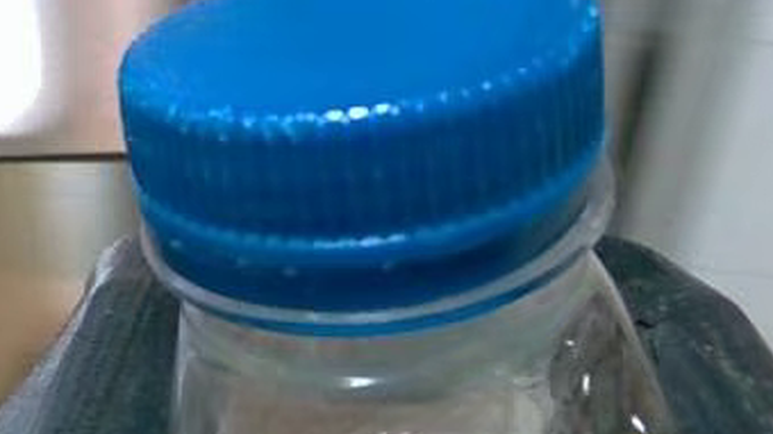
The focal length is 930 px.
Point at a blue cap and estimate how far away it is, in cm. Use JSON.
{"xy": [301, 164], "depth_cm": 5.5}
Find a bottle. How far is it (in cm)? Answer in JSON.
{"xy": [417, 153], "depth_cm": 5.5}
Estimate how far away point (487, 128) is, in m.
0.055
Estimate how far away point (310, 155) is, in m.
0.055
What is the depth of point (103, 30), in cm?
36.1
